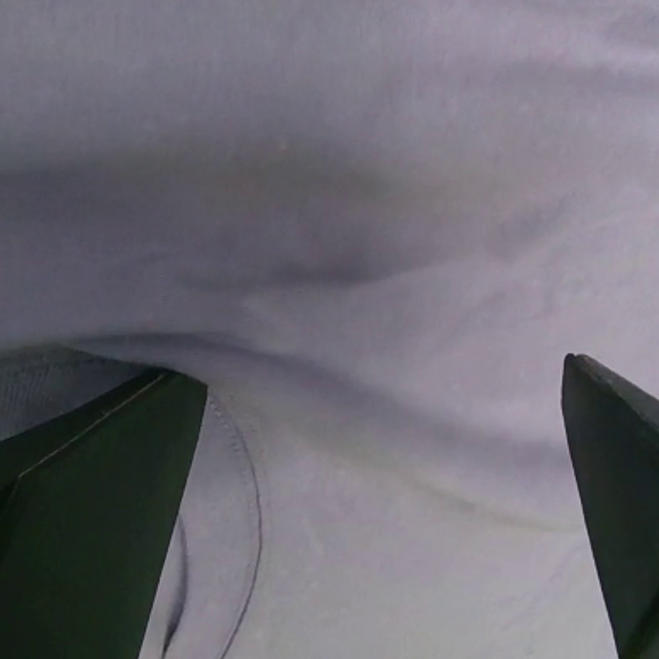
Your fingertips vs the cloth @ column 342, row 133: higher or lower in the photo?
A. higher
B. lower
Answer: B
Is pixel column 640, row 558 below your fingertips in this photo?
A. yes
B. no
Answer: A
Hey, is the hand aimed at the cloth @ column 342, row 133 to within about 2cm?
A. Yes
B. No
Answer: B
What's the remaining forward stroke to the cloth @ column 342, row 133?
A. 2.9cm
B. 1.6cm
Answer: A
